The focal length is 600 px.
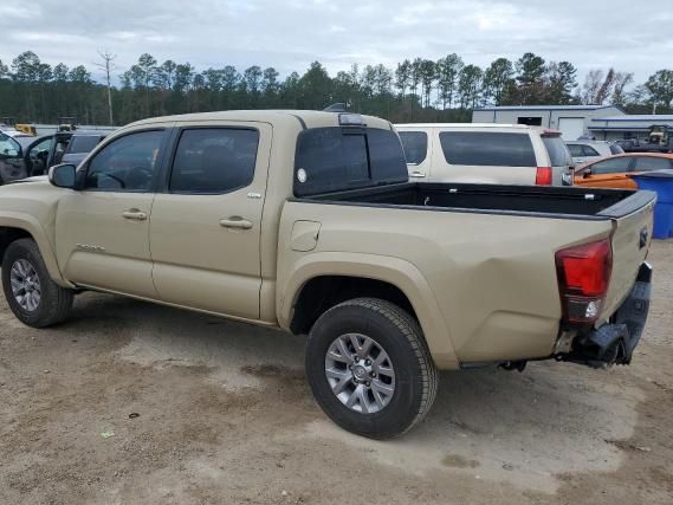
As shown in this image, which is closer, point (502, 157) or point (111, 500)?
point (111, 500)

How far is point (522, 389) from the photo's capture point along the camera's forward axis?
431cm

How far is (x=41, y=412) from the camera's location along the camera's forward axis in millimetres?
3810

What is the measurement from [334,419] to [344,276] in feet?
2.88

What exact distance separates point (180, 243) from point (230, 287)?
0.51 metres

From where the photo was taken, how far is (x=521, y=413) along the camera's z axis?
395cm

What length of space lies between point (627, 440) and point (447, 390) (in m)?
1.16

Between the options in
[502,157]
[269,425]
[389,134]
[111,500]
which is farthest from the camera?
[502,157]

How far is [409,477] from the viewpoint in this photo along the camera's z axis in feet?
10.4

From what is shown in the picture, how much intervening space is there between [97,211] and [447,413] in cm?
299

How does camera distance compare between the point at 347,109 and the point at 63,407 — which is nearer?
the point at 63,407

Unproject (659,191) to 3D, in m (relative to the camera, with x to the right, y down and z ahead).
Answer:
(5.51, -1.05, 10.39)

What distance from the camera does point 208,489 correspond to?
3025 millimetres

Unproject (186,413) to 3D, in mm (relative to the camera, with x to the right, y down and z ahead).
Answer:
(-967, 1035, 3829)

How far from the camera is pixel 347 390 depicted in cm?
360

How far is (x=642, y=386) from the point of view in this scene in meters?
4.39

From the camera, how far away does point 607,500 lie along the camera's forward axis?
3.00 metres

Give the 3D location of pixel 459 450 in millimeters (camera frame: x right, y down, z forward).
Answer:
(710, 1141, 3467)

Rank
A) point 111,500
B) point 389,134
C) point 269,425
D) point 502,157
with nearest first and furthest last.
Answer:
point 111,500, point 269,425, point 389,134, point 502,157

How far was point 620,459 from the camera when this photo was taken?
3391mm

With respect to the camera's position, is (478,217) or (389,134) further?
(389,134)

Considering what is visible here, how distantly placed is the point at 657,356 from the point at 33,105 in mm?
86845

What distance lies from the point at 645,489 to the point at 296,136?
109 inches
